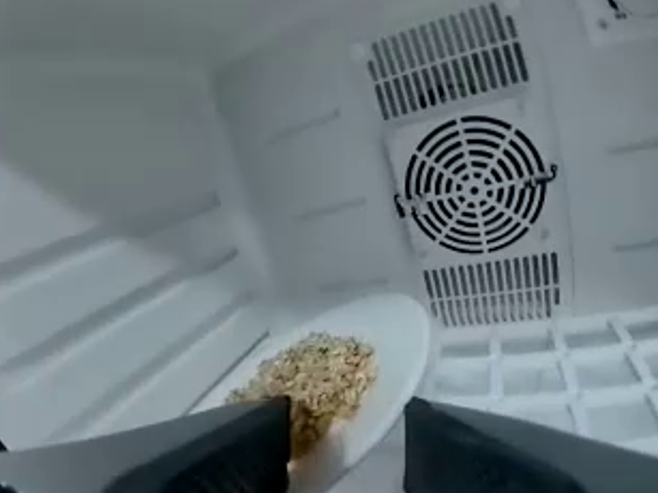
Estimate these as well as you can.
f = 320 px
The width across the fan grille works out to 8.1 cm.
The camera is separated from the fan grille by 17.5 cm.
